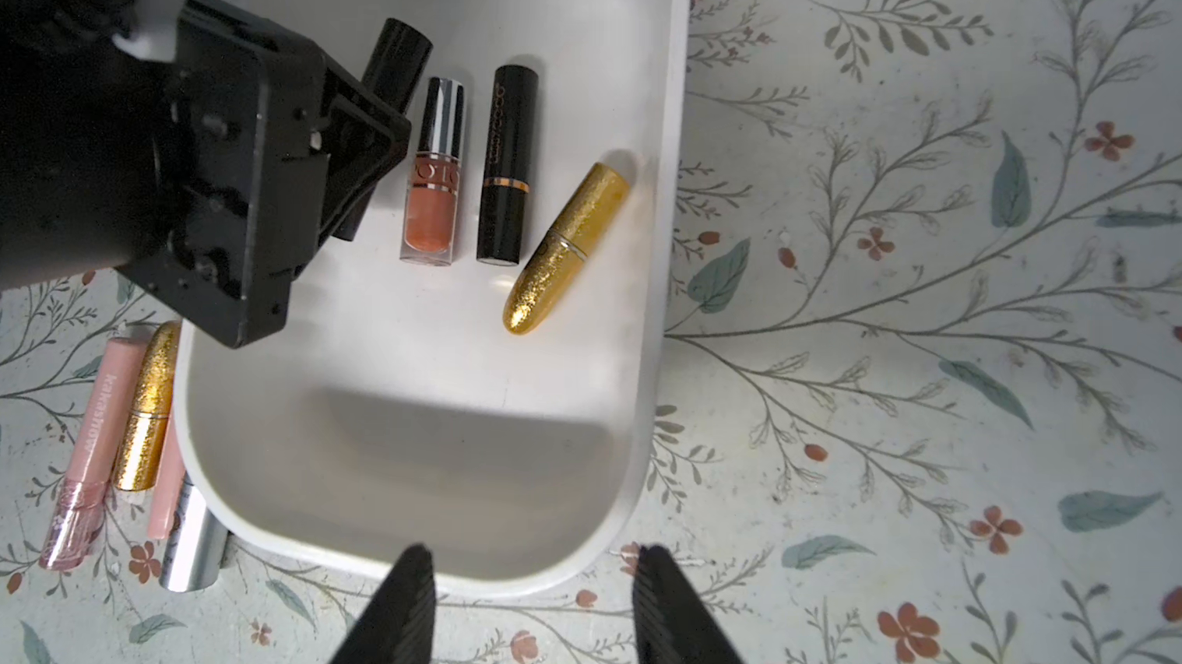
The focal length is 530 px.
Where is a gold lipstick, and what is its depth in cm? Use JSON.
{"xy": [576, 232], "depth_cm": 21.7}
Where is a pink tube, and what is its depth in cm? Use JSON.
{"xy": [171, 481], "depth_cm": 24.2}
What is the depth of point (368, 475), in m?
0.223
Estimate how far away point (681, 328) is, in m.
0.222
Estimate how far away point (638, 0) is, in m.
0.234
